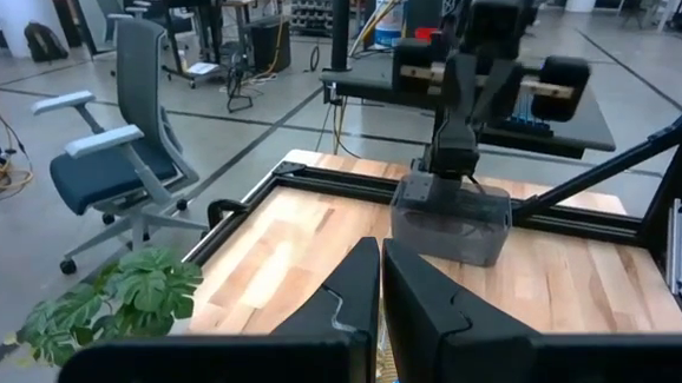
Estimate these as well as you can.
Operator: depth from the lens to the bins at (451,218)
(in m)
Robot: About 0.639 metres.
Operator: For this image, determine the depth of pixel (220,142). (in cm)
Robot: The depth is 281.0 centimetres.
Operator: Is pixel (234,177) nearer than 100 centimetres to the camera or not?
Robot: nope
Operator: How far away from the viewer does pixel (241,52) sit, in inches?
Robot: It's 147.6 inches away.
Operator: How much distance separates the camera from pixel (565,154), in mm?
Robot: That's 904 millimetres.
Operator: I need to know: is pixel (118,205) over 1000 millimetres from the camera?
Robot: yep
